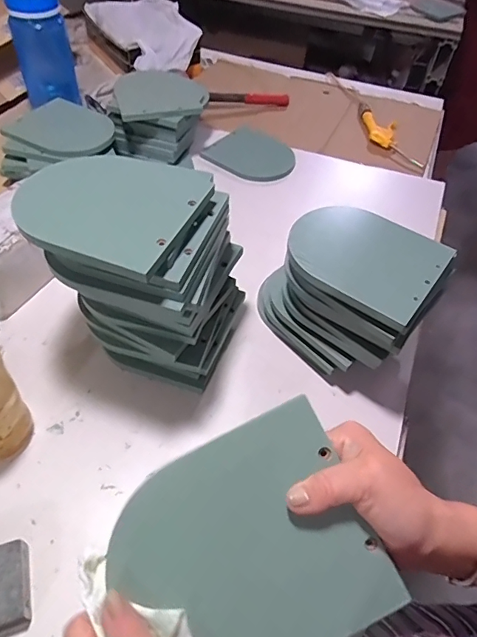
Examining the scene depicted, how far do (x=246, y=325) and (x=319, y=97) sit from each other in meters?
0.890

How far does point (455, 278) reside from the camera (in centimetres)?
210.1

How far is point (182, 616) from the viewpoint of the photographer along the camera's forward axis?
0.283 m

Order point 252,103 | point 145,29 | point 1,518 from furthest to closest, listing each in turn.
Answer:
1. point 145,29
2. point 252,103
3. point 1,518

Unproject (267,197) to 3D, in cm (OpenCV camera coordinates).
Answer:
(5.8, -23.8, 89.2)

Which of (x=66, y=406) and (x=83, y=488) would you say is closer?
(x=83, y=488)

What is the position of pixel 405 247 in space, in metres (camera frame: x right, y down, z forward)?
(0.197, -0.084, 0.533)

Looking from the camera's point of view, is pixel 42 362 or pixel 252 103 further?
pixel 252 103

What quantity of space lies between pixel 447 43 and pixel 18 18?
5.397ft

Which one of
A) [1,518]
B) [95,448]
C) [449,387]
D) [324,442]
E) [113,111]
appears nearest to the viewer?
[324,442]

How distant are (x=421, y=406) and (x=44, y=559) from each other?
1450mm

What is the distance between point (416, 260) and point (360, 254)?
0.065m

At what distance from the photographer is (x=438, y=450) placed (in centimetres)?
153.7

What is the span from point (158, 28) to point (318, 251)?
1057 millimetres

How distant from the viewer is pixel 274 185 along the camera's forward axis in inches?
35.45

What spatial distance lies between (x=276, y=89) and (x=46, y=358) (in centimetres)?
104.7

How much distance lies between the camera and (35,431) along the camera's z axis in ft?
1.773

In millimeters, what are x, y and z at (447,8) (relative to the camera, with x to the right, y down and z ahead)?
(844, -1254, 1830)

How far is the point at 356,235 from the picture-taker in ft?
1.748

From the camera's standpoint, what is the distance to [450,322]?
187.6 centimetres

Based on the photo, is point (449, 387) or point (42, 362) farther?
point (449, 387)

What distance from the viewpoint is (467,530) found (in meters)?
0.293

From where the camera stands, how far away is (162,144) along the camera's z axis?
881 millimetres
